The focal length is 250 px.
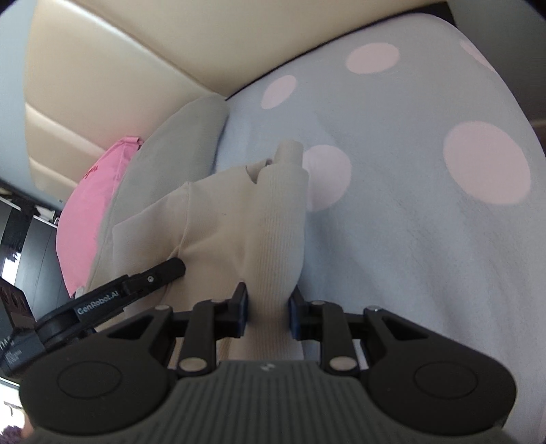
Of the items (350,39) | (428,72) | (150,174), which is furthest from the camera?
(150,174)

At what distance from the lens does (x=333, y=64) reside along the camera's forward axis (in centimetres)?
28.5

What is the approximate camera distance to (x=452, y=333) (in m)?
0.12

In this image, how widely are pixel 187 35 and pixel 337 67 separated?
0.872ft

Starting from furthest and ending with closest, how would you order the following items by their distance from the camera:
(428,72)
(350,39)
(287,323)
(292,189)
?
(350,39)
(428,72)
(292,189)
(287,323)

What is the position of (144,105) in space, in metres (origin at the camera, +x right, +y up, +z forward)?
(-0.296, 0.295, 0.493)

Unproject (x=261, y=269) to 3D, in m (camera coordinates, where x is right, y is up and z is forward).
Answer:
(-0.004, -0.018, 0.121)

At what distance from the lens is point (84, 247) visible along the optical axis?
1.786 ft

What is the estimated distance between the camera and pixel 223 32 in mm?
323

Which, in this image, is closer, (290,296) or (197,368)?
(197,368)

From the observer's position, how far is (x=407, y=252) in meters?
0.15

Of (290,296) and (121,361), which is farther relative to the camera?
(290,296)

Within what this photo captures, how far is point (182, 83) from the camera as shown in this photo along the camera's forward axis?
43.5cm

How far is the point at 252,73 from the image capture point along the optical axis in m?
0.41

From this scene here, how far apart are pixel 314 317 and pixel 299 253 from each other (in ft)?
0.14

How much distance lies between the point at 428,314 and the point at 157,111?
2.055 ft

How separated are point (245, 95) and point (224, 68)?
0.224 feet

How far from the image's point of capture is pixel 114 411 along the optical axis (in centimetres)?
3.5

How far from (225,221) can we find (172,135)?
0.32 meters

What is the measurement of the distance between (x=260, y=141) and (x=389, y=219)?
0.21m

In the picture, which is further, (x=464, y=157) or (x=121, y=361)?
(x=464, y=157)

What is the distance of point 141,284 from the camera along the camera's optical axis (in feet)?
0.57

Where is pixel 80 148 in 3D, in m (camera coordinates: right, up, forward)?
(-0.660, 0.284, 0.669)
